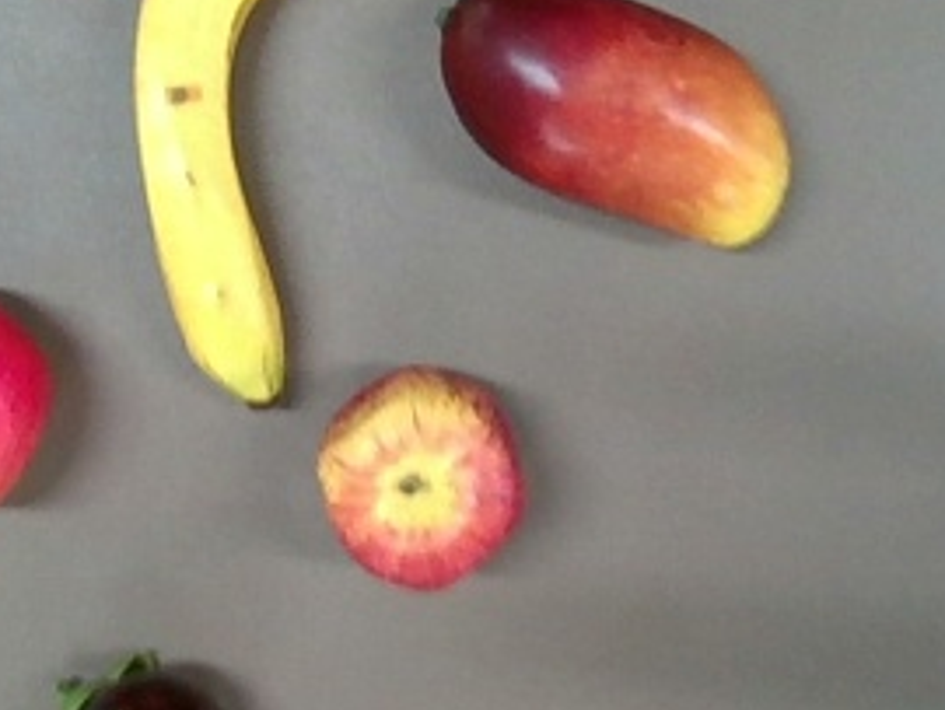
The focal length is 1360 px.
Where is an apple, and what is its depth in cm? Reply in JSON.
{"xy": [418, 470], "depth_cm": 43.5}
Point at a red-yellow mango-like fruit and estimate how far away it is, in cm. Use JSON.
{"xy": [621, 99], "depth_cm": 41.2}
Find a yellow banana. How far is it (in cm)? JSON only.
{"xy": [215, 106], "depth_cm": 44.1}
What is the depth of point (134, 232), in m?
0.484
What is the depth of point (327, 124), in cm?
47.3
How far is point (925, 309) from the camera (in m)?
0.473
